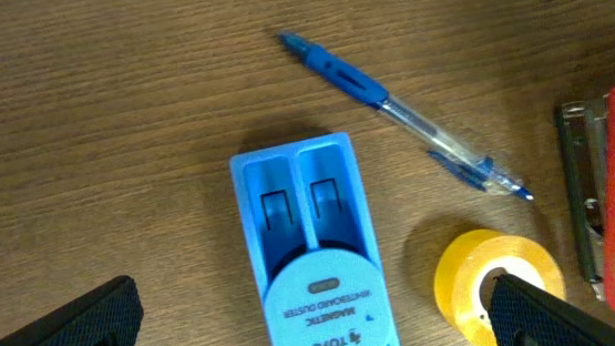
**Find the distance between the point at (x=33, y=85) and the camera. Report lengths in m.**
about 0.165 m

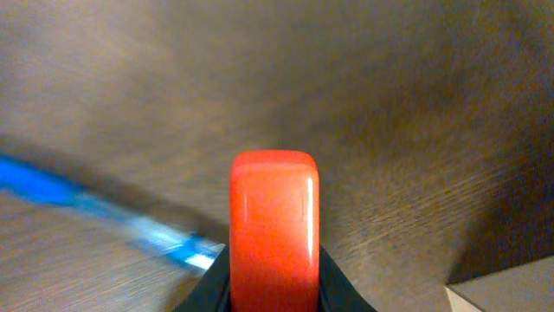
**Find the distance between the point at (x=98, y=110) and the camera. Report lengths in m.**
about 0.137 m

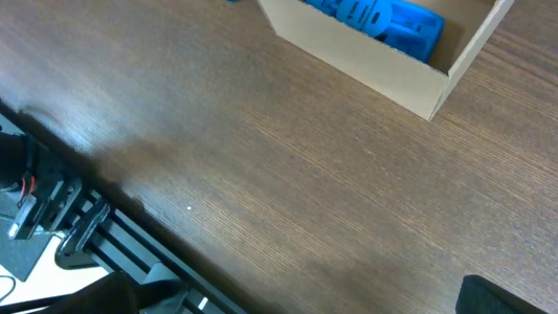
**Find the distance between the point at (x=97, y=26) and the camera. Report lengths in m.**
about 0.462 m

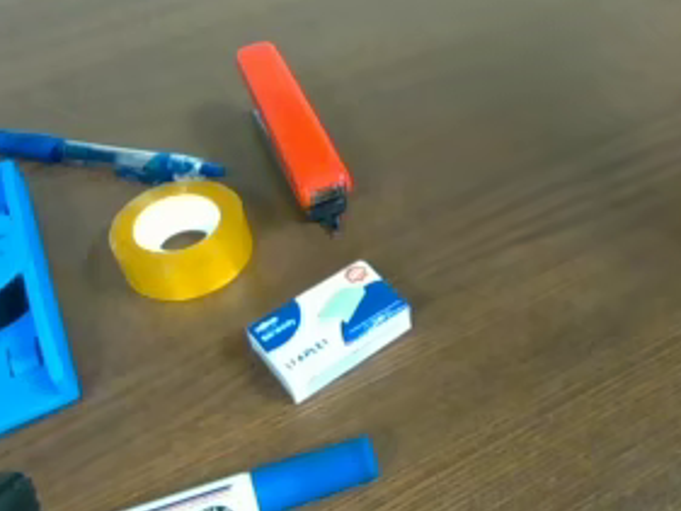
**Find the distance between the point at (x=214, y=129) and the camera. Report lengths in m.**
about 0.410 m

